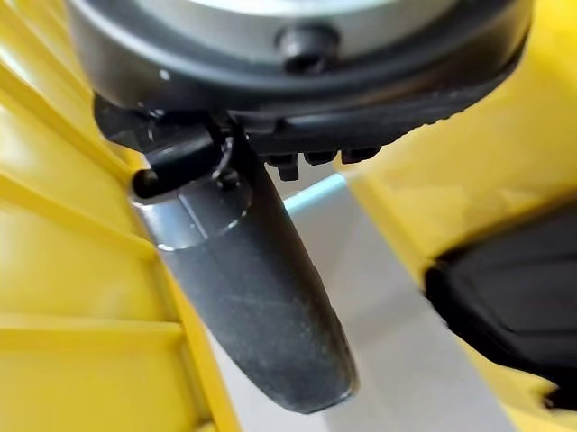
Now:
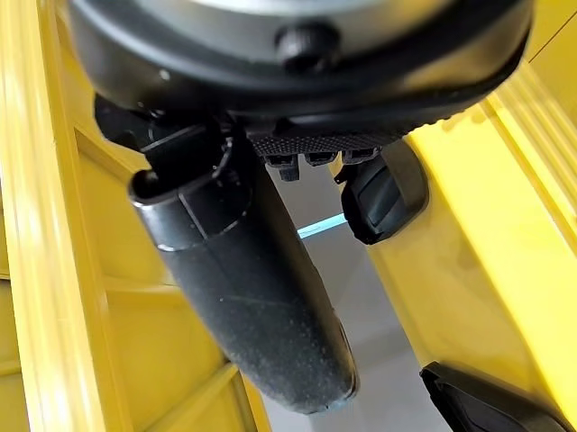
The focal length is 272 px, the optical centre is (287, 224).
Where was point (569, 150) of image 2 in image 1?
out of view
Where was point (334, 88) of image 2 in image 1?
on the gripper
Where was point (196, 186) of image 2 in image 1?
on the gripper
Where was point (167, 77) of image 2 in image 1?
on the gripper
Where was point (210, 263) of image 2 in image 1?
on the gripper
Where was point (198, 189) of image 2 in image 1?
on the gripper
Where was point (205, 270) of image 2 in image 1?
on the gripper
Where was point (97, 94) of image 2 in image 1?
on the gripper
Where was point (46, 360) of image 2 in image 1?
out of view
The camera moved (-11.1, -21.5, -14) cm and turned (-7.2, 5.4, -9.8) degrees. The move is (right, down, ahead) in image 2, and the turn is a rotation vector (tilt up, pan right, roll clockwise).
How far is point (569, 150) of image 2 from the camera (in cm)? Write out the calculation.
Same point in image 1: out of view, so can't triangulate
Depth ≈ 22.6 cm
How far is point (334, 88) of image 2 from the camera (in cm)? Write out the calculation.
Same point in image 1: it moves with the camera, so can't triangulate
Depth ≈ 5.4 cm
